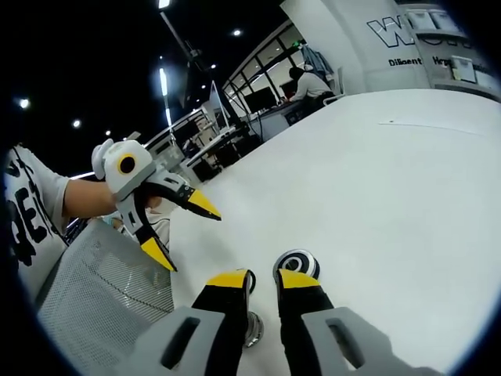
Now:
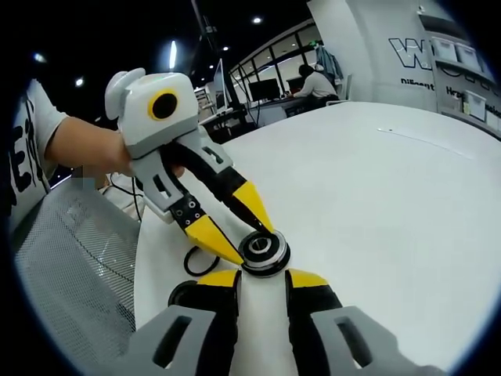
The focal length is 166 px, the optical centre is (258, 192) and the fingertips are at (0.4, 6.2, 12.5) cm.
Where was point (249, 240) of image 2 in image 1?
[281, 262]
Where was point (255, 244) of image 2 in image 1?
[287, 265]
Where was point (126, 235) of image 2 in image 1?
[150, 265]
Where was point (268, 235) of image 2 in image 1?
[296, 254]
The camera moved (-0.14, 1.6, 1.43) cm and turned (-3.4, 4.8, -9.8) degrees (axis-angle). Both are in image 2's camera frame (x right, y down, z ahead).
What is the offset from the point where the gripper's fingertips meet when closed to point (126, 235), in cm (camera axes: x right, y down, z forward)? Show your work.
Match in image 1: (150, 265)
Lens distortion: too large to triangulate
Depth ≈ 22.6 cm
Right of the camera ≈ -24.2 cm
Down from the camera ≈ 8.0 cm
Offset = (right, down, depth) − fingertips = (-24.2, 8.0, 22.6) − (0.4, 6.2, 12.5) = (-24.6, 1.8, 10.1) cm
Would closing now pinch that exact spot? no
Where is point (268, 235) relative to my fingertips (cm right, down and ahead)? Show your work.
Match in image 1: (296, 254)
Lens distortion: too large to triangulate
Depth ≈ 13.5 cm
Right of the camera = (x − centre x) × depth ÷ focal length = (268 − 258) × 13.5 ÷ 166 = 0.8 cm
Down from the camera = (y − centre y) × depth ÷ focal length = (235 − 192) × 13.5 ÷ 166 = 3.5 cm
Offset = (right, down, depth) − fingertips = (0.8, 3.5, 13.5) − (0.4, 6.2, 12.5) = (0.4, -2.7, 1.0) cm
Would closing now pinch that exact spot? no
